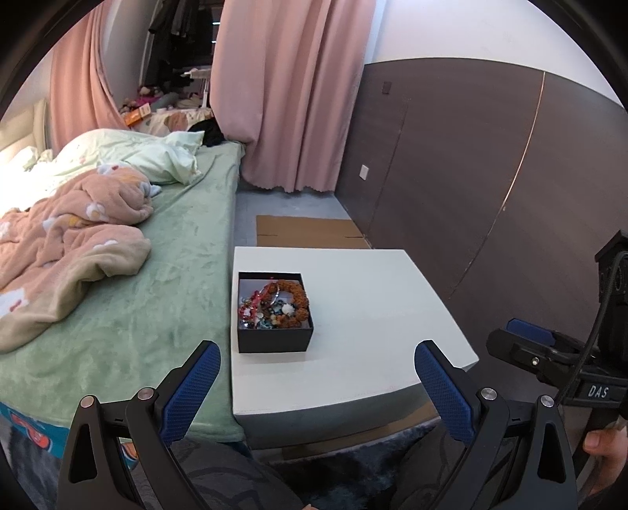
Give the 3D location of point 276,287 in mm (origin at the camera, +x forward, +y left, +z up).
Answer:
(390, 63, -25)

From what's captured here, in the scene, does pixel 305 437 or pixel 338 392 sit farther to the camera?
pixel 305 437

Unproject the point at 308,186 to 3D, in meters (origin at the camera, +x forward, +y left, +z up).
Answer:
(1.882, 0.061, 0.697)

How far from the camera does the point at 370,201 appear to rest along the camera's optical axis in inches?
57.73

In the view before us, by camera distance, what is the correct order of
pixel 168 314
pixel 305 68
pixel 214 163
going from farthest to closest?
1. pixel 305 68
2. pixel 214 163
3. pixel 168 314

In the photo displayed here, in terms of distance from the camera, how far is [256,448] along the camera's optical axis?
513 mm

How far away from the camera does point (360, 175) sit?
1.554 metres

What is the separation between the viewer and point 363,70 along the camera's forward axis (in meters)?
1.337

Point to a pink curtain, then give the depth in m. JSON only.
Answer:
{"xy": [290, 98], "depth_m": 1.343}

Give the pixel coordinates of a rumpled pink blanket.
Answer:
(63, 243)

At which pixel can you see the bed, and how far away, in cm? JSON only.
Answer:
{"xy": [165, 283], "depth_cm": 39.6}

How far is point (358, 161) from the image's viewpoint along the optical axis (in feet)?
5.169

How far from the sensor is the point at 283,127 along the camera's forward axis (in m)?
1.481

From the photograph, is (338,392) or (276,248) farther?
(276,248)

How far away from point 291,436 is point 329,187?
1.839 metres

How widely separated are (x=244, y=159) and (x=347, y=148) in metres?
0.800

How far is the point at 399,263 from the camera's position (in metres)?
0.587

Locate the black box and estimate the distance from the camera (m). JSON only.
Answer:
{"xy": [274, 341], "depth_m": 0.324}

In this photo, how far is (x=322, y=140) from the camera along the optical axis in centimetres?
161.2

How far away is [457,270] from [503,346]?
33.13 inches

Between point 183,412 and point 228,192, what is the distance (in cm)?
80.6
